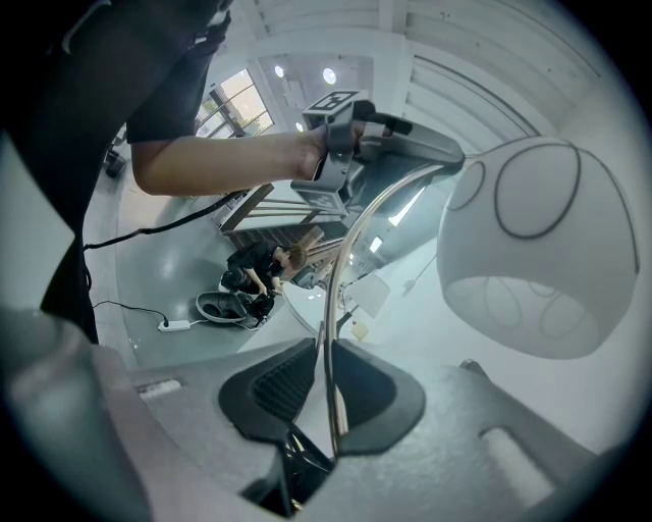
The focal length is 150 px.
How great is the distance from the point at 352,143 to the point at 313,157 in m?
0.05

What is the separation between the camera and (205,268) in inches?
56.79

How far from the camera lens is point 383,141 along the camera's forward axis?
130mm

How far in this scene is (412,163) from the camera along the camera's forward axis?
13.7 centimetres

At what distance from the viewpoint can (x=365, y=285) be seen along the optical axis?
0.73m

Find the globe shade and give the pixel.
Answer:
(535, 256)

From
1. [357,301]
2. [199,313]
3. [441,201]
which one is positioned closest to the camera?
[357,301]

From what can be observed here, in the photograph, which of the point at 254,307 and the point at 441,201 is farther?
the point at 441,201

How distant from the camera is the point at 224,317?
3.634 ft

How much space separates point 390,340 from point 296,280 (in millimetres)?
3359

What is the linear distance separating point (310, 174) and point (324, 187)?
0.04 m

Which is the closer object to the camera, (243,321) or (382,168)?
(382,168)

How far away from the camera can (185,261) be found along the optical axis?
1.23 m

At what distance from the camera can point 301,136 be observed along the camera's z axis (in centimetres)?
16.1

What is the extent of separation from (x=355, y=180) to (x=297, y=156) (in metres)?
0.08

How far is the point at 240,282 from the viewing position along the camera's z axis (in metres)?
1.25

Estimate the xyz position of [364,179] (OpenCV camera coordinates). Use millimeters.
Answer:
(44, -94, 166)

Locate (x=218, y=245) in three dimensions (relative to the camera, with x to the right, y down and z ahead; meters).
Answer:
(-1.722, -0.237, 2.157)
